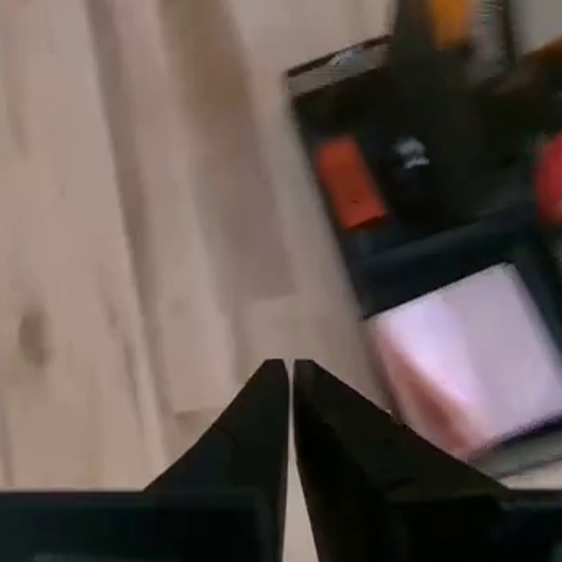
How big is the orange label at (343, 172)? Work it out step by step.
Actual size ~ 4.7 cm
Edge pixels: (331, 142), (365, 223)
Apparent size = sqrt((365 - 331)**2 + (223 - 142)**2) = 88 px
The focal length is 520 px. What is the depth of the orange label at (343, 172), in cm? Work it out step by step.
Depth = focal length * actual size / apparent size = 520 * 4.7 / 88 = 27.8 cm
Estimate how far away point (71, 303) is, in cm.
29.1
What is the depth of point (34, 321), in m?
0.293
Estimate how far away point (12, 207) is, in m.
0.302
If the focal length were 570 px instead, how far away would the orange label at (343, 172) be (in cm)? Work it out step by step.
Depth = focal length * actual size / apparent size = 570 * 4.7 / 88 = 30.4 cm
